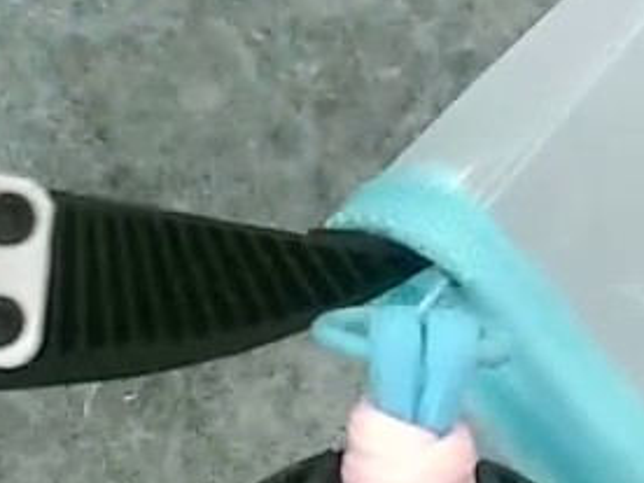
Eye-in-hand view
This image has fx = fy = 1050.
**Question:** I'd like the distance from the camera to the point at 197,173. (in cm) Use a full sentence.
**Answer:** Along the camera's viewing axis, the point at 197,173 is 26.9 cm out.

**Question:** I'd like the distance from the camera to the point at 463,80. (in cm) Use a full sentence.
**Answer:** Along the camera's viewing axis, the point at 463,80 is 27.0 cm out.

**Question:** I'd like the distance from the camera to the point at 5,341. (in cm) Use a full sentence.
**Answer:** Along the camera's viewing axis, the point at 5,341 is 12.7 cm out.

